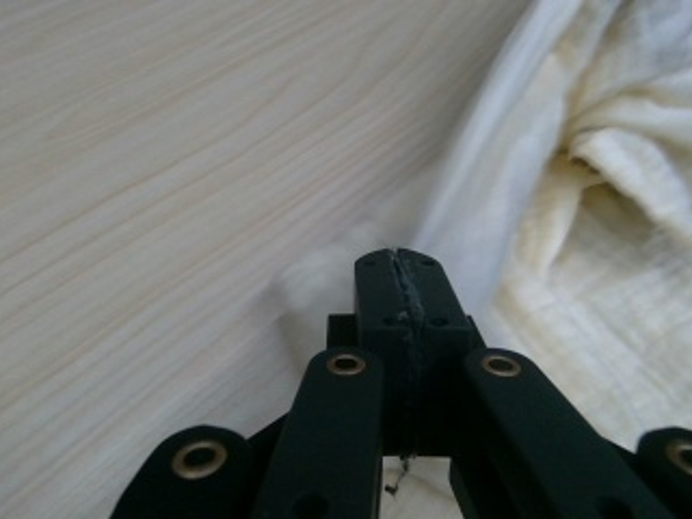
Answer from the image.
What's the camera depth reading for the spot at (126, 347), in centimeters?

About 16.0 cm

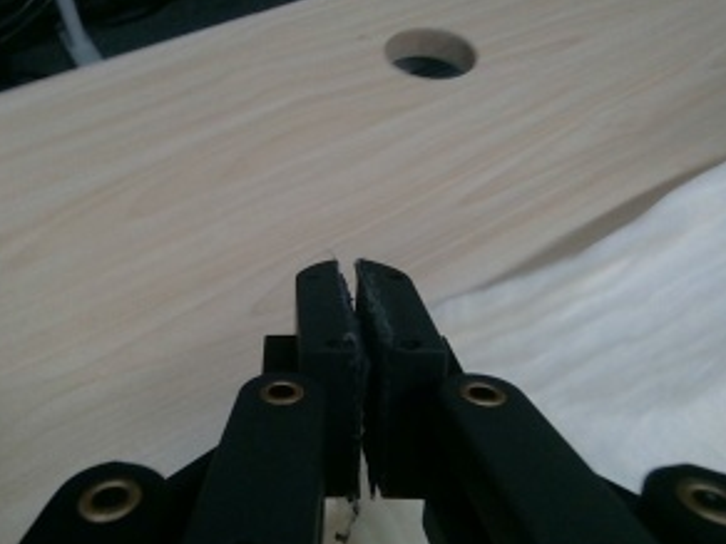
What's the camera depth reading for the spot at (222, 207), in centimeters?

About 22.3 cm

